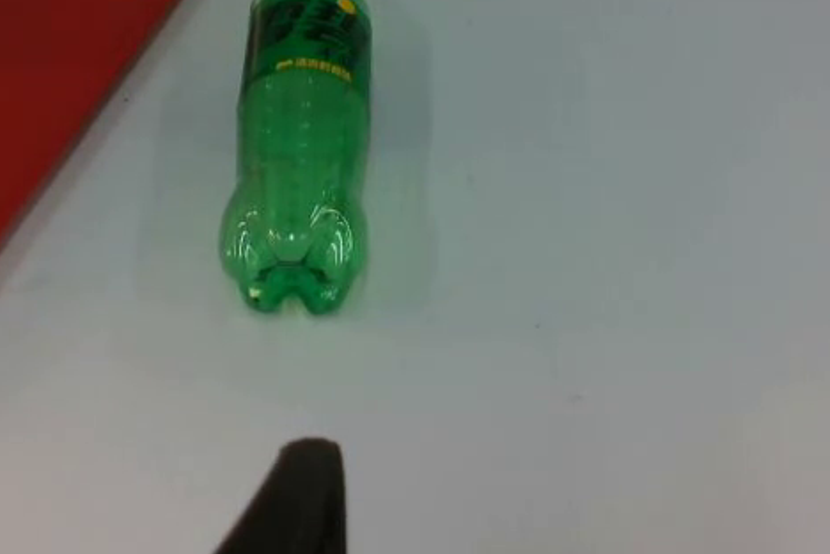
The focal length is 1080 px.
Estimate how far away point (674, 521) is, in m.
0.405
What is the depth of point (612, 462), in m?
0.421
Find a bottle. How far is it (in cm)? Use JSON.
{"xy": [295, 235], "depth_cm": 44.0}
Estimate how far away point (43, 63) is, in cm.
57.2
